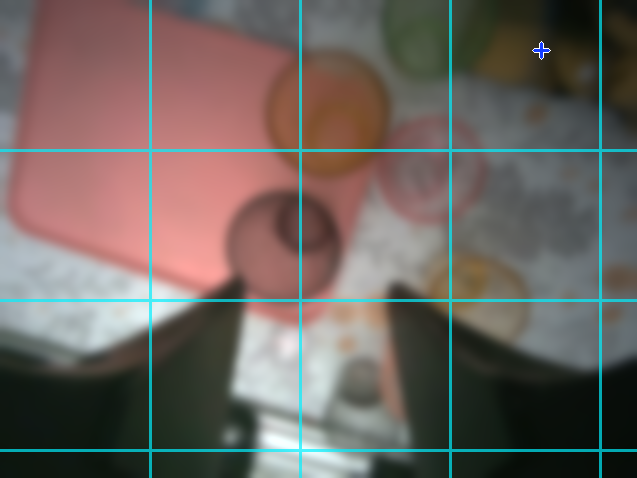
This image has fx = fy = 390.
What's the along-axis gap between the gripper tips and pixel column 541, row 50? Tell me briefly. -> 24.6 centimetres more.
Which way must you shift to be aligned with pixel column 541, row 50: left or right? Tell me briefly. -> I'm going with right.
